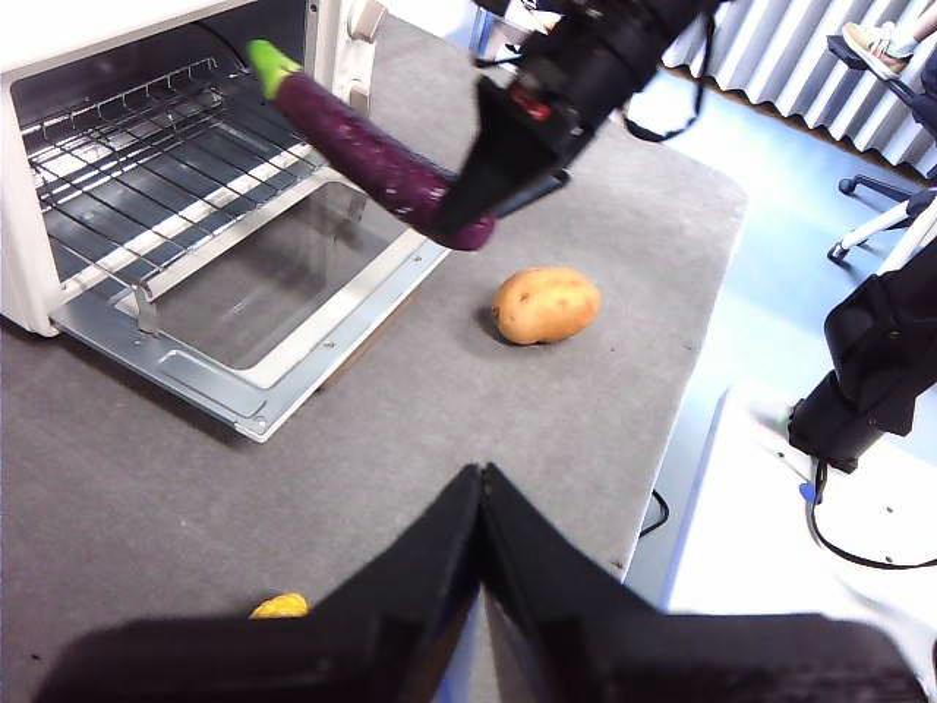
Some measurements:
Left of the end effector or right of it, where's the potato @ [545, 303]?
Right

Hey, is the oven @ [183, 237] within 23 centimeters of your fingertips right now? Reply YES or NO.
NO

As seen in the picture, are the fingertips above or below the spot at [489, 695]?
Above

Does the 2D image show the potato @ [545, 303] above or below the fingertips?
Above

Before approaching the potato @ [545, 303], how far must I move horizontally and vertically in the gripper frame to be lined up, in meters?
Right: 0.051 meters, down: 0.077 meters

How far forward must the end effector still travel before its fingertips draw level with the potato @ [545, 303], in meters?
0.403 meters

